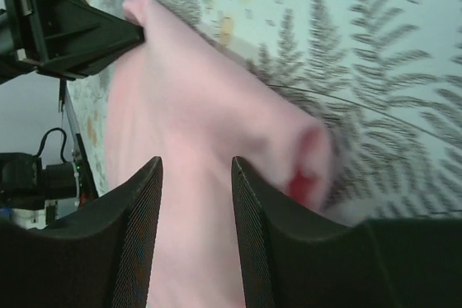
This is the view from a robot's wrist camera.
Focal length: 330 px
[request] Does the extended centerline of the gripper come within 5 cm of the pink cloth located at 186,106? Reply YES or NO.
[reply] YES
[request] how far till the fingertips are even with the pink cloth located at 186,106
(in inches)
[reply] approximately 2.1 in
